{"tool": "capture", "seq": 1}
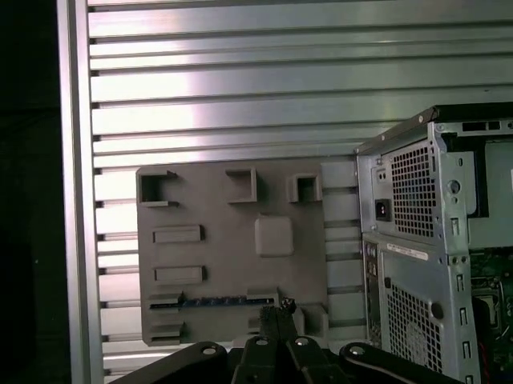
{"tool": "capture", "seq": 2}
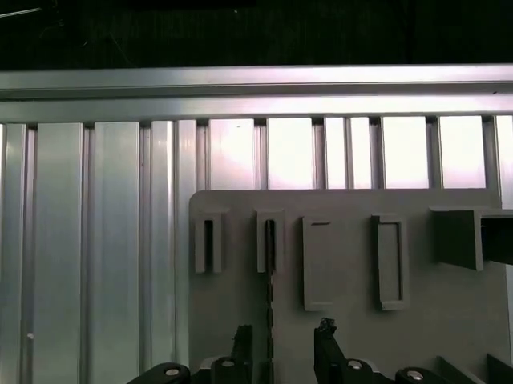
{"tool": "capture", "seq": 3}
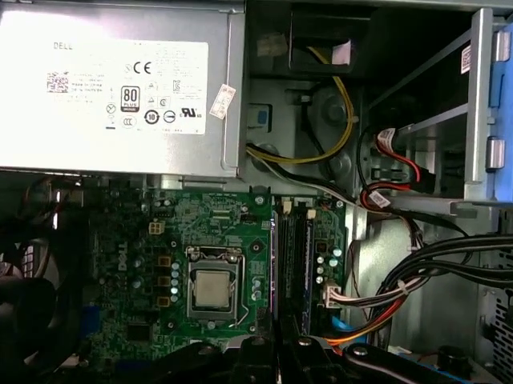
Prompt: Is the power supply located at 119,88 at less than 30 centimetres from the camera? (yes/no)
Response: yes

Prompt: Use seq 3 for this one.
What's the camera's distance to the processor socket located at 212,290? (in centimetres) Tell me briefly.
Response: Maybe 28.3 centimetres.

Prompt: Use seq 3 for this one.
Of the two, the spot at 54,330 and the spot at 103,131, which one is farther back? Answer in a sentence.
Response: It would be the spot at 54,330.

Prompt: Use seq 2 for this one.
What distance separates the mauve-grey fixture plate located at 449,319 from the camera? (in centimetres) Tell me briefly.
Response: Looks like 20.6 centimetres.

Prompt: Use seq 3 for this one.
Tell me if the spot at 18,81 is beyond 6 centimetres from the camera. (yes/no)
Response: yes

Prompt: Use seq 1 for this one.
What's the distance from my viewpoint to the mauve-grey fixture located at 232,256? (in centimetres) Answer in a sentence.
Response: It's roughly 36.9 centimetres from the lens.

